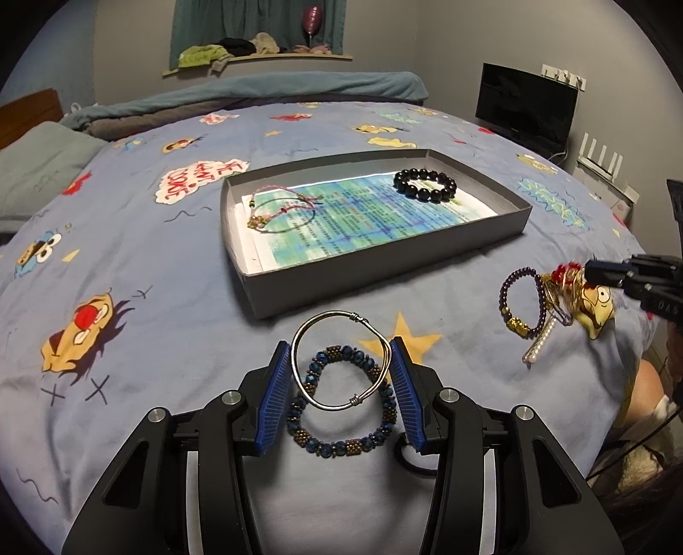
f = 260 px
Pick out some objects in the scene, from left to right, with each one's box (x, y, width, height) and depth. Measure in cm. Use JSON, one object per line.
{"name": "pink string bracelet", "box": [247, 186, 74, 44], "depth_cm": 24.3}
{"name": "colorful paper sheet", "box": [251, 173, 245, 98], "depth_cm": 25.6}
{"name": "blue beaded bracelet", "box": [286, 345, 111, 114], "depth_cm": 14.5}
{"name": "black bead bracelet", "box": [393, 168, 64, 35], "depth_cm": 30.4}
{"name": "black bead bracelet", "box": [499, 267, 48, 72], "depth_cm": 15.8}

